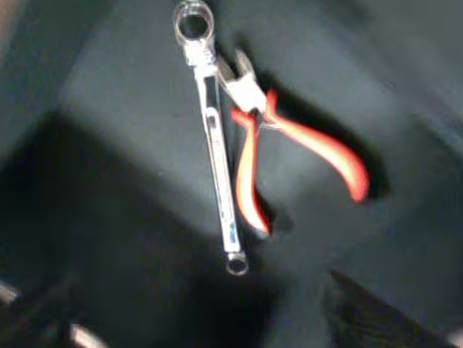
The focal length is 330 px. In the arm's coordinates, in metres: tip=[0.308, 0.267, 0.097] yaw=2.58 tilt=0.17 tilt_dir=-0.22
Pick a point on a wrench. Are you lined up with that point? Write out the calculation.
Wrench: pixel (214, 145)
Where the gripper would land: (229, 142)
Error right in the image ≈ -0.008 m
Error up in the image ≈ -0.001 m
Image right, in the arm's axes = (cos(yaw), sin(yaw)) = (cos(2.58), sin(2.58)) = (-0.846, 0.533)
Image up, in the arm's axes = (-sin(yaw), cos(yaw)) = (-0.533, -0.846)
Move = error right × image right + error up × image up = -0.008 × (-0.846, 0.533) + (-0.001) × (-0.533, -0.846) = (0.007, -0.003) m
Target = tip + move = (0.308, 0.267) + (0.007, -0.003) = (0.315, 0.264) m
Length of the move = √(0.007² + (-0.003)²) = 0.008 m
Lined up (within 0.02 m)? 0.008 < 0.02, so yes
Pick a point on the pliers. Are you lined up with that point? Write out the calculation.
Pliers: pixel (303, 137)
Where the gripper would land: (229, 142)
Error right in the image ≈ 0.039 m
Error up in the image ≈ 0.009 m
Image right, in the arm's axes = (cos(yaw), sin(yaw)) = (cos(2.58), sin(2.58)) = (-0.846, 0.533)
Image up, in the arm's axes = (-sin(yaw), cos(yaw)) = (-0.533, -0.846)
Move = error right × image right + error up × image up = 0.039 × (-0.846, 0.533) + 0.009 × (-0.533, -0.846) = (-0.038, 0.013) m
Target = tip + move = (0.308, 0.267) + (-0.038, 0.013) = (0.270, 0.280) m
Length of the move = √((-0.038)² + 0.013²) = 0.040 m
Lined up (within 0.02 m)? 0.040 ≥ 0.02, so no
